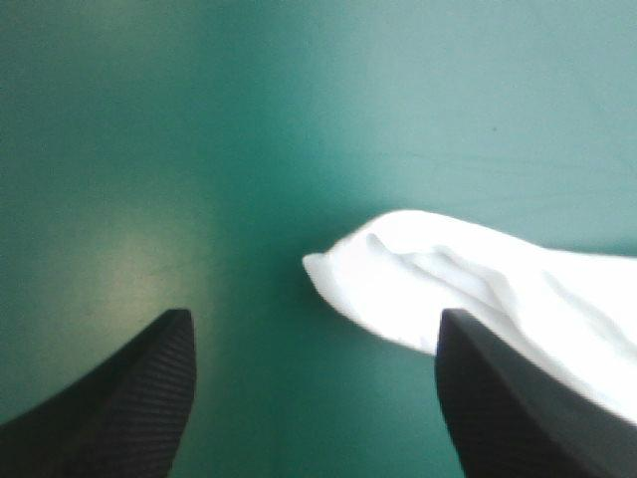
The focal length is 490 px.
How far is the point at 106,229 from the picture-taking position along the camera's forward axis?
0.611 feet

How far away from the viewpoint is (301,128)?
182 millimetres

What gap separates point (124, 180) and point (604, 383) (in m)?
0.189

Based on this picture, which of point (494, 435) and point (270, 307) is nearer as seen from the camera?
point (494, 435)

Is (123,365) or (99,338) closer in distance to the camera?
(123,365)

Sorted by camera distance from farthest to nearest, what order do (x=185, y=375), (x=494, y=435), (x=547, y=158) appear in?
(x=547, y=158)
(x=185, y=375)
(x=494, y=435)

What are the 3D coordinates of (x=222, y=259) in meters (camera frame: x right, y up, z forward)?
(-0.034, -0.017, 0.184)

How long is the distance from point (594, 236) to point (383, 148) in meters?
0.081

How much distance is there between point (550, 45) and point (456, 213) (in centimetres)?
6.8

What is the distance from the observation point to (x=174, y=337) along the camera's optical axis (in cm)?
10.3

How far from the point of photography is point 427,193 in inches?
7.06

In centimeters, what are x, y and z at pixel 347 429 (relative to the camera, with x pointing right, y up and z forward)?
(1.2, -7.9, 18.2)

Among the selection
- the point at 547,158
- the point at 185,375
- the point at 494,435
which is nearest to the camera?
the point at 494,435

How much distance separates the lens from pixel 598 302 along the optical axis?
0.175 m

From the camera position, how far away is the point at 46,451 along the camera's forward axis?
0.208 feet

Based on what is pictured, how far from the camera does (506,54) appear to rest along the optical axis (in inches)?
6.99

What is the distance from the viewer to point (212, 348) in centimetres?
18.4

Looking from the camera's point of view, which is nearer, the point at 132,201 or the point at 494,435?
the point at 494,435

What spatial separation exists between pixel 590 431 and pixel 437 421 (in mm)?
121

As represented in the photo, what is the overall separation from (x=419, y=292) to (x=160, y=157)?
0.108 m

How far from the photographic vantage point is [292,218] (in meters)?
0.183

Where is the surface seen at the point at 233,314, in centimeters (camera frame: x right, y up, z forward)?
(-3.0, -3.7, 18.4)

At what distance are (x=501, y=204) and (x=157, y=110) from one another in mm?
131
